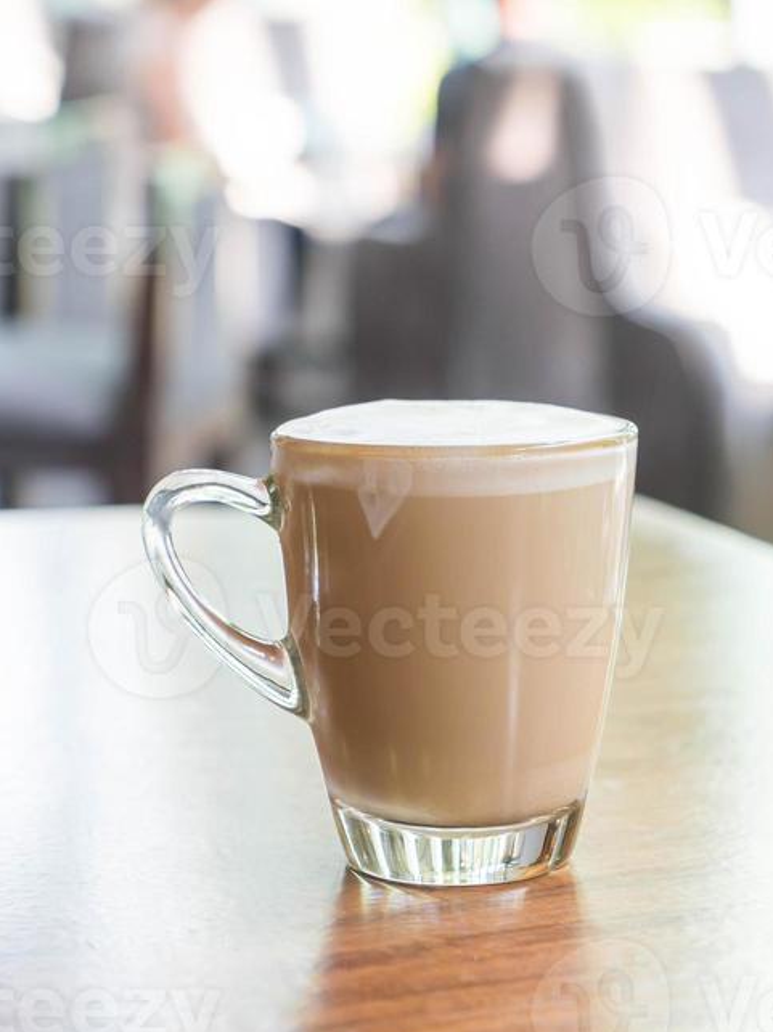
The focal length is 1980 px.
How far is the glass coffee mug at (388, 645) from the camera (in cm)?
45.2
